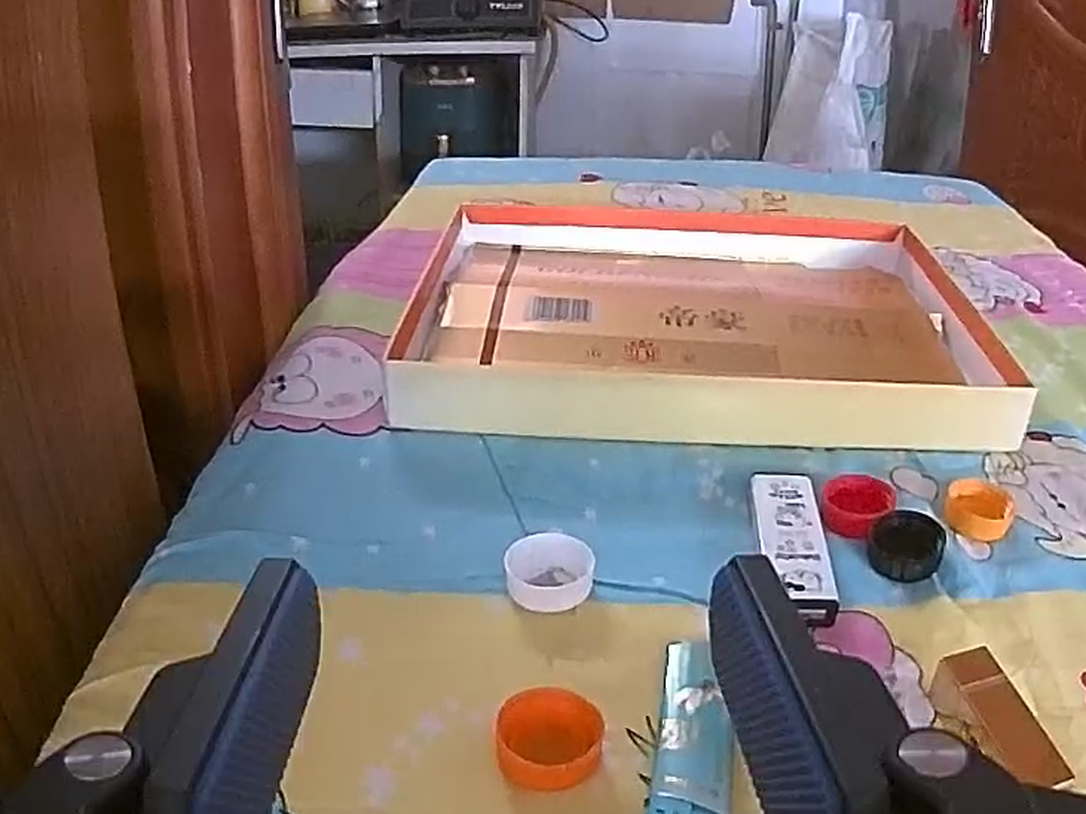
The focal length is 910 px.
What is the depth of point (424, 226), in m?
0.673
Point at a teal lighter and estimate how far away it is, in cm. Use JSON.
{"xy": [685, 753], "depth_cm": 22.9}
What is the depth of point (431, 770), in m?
0.235
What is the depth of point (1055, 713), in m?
0.238
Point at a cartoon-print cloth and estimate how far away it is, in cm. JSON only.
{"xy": [381, 493], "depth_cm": 35.6}
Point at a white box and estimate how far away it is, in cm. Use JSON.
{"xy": [789, 523], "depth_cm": 32.4}
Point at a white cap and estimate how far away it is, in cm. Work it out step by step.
Pixel: (547, 571)
Opposite edges: (504, 572), (594, 572)
Apparent size = 594 − 504 = 90 px
Physical size ≈ 3.1 cm
Depth = focal length × physical size ÷ apparent size = 910 × 3.1 ÷ 90 = 31.3 cm
